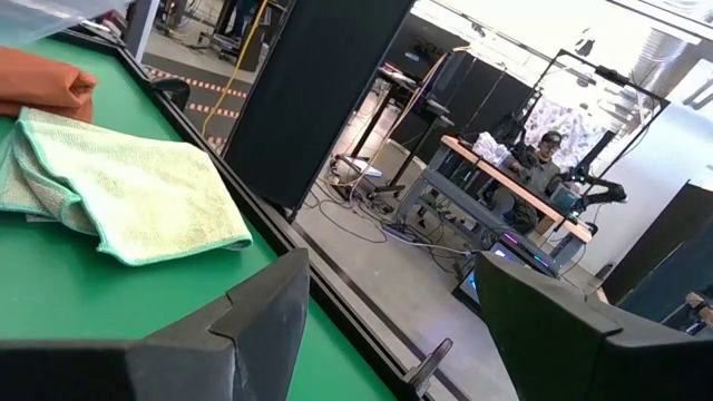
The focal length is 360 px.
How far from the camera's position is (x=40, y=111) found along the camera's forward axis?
369 mm

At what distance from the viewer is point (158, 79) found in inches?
23.93

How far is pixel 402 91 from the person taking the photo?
3.196 m

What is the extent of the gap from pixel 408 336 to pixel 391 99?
2138 millimetres

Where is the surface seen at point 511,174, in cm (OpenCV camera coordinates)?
(123.5, -23.9, 295.1)

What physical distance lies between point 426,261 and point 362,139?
1274 mm

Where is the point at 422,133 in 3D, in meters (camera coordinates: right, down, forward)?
(0.582, -0.674, 3.448)

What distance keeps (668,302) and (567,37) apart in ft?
10.116

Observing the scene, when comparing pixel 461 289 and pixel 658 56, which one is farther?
pixel 658 56

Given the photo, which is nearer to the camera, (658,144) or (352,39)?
(352,39)

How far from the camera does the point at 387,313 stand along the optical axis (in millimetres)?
2085

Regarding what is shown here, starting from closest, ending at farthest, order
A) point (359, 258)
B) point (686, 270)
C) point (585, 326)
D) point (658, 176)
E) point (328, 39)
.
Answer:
1. point (585, 326)
2. point (328, 39)
3. point (359, 258)
4. point (686, 270)
5. point (658, 176)

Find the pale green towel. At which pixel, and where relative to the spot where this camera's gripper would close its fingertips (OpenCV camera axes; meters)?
(123, 191), offset (-0.242, -0.030, 0.234)

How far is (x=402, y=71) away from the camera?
3.244 metres

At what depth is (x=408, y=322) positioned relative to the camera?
2.130 meters

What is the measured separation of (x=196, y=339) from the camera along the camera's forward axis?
56mm

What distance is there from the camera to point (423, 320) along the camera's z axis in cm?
224.2

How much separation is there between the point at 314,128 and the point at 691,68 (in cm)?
426.2
